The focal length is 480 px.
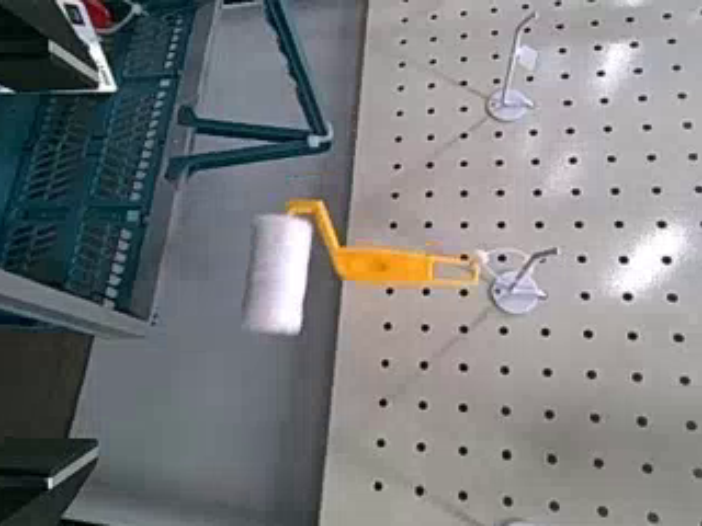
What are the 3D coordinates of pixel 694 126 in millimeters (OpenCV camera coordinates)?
(274, -110, 388)

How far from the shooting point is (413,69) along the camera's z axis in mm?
460

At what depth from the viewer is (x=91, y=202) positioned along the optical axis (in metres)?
0.351

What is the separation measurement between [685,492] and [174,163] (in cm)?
40.7

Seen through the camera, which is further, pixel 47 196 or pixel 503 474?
pixel 47 196

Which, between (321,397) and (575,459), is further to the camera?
(321,397)

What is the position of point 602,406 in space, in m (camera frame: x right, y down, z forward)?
(0.171, 0.098, 0.328)

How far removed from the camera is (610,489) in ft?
1.017

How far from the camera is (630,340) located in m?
0.340

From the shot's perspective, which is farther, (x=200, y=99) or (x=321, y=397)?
(x=321, y=397)

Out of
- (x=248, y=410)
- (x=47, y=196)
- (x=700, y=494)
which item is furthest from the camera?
(x=248, y=410)

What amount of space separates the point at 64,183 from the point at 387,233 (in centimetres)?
26.1

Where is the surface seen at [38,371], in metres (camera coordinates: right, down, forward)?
(-0.273, 0.095, 0.400)

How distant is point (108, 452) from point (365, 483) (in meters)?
0.247

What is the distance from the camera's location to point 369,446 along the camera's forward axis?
34.4 cm

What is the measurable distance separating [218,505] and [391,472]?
15.8cm

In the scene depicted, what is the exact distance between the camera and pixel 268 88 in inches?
20.88

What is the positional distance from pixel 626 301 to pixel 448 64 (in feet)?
0.864

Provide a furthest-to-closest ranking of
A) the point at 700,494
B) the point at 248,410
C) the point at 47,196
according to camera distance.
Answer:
the point at 248,410 → the point at 47,196 → the point at 700,494

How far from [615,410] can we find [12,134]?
19.76 inches

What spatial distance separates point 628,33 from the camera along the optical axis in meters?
0.430

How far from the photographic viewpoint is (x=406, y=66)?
46.3cm

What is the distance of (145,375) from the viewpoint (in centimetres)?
43.8
